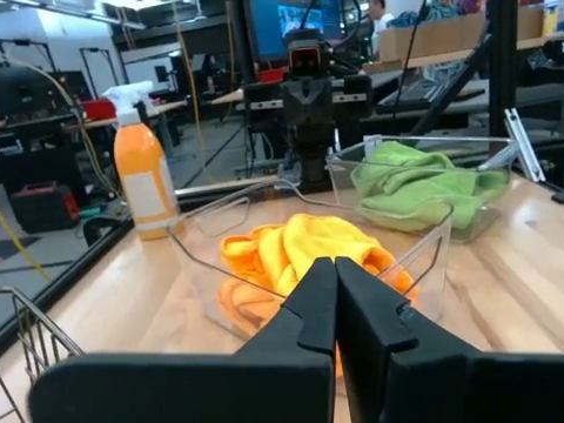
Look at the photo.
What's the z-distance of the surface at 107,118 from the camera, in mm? ~4649 millimetres.
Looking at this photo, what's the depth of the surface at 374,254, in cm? ~32.4 centimetres.
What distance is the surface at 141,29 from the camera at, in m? ~5.009 metres.
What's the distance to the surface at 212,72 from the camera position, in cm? ~519.9 centimetres.
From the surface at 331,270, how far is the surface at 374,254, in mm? ~240 millimetres.
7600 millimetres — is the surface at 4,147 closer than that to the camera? Yep.
